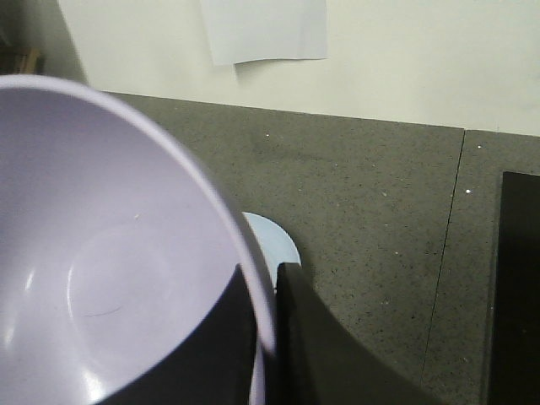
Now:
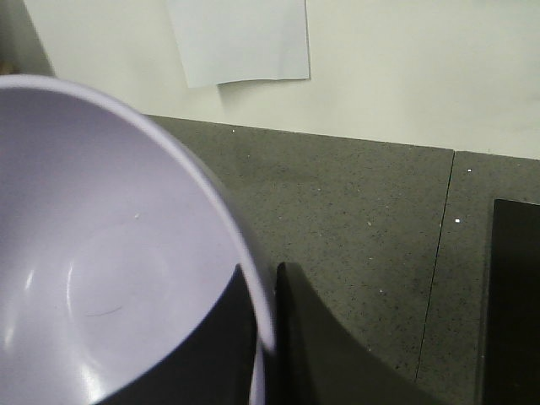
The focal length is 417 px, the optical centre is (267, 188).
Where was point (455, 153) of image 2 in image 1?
[465, 131]
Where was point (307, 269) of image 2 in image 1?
[326, 234]
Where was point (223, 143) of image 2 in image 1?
[242, 124]
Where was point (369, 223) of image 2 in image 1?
[385, 194]
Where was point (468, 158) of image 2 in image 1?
[478, 136]
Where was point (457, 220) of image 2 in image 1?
[468, 191]
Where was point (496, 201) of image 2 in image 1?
[505, 173]
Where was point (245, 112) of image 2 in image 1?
[263, 94]
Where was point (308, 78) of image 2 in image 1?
[327, 57]
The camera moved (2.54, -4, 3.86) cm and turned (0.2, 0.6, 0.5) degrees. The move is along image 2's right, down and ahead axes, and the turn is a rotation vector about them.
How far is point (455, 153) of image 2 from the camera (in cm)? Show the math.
In image 1: (465, 131)
Lens distortion: small
With the camera's turn undone = (465, 131) rotated by (-0.2, -0.6, -0.5) degrees = (459, 131)
Disparity in y = 131 - 153 = -22 px
Pixels from centre = 131 - 188 = -57 px
Depth = (focal length * move down - pixels from centre * move ahead) / disparity = (417 * (-4) - (-57) * 3.86) / (-22) = (-1668 - (-220.02)) / (-22) = -1447.98 / (-22) = 65.8 cm
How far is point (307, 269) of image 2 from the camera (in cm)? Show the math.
In image 1: (326, 234)
Lens distortion: small
With the camera's turn undone = (326, 234) rotated by (-0.2, -0.6, -0.5) degrees = (322, 235)
Disparity in y = 235 - 269 = -34 px
Pixels from centre = 235 - 188 = 47 px
Depth = (focal length * move down - pixels from centre * move ahead) / disparity = (417 * (-4) - 47 * 3.86) / (-34) = (-1668 - 181.42) / (-34) = -1849.42 / (-34) = 54.4 cm
